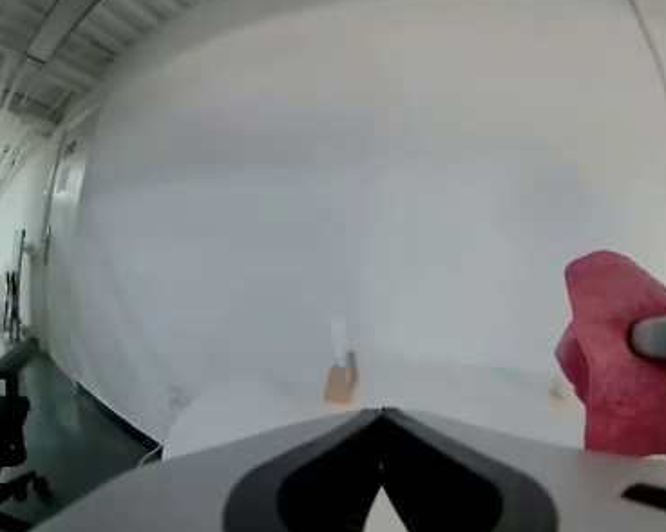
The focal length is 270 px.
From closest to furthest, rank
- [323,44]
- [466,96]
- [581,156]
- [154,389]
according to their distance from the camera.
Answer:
[581,156], [466,96], [323,44], [154,389]

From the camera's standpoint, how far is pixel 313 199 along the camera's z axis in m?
0.788

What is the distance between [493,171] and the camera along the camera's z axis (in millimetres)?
600

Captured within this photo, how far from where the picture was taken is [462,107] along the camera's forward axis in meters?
0.634

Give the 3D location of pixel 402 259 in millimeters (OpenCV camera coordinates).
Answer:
(178, -17, 680)

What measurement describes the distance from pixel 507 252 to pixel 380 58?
700mm

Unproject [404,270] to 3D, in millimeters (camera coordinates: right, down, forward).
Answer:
(182, 11, 677)

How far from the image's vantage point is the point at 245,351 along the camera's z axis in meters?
0.850

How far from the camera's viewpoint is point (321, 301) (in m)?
0.758

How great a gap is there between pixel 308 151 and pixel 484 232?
559 millimetres

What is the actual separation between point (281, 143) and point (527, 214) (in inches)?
29.58

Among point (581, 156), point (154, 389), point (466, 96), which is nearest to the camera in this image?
point (581, 156)

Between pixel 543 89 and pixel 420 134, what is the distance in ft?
1.240

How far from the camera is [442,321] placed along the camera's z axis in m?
0.629

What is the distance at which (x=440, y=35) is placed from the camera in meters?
0.661

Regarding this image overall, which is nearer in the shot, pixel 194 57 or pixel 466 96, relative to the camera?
pixel 466 96

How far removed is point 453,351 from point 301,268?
47.3 centimetres

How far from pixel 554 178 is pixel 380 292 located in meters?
0.543

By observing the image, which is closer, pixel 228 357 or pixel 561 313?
pixel 561 313

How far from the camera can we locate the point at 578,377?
14.0 cm

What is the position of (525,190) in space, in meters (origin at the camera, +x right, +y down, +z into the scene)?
(0.472, -0.196, 0.565)

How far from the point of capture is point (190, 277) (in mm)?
965
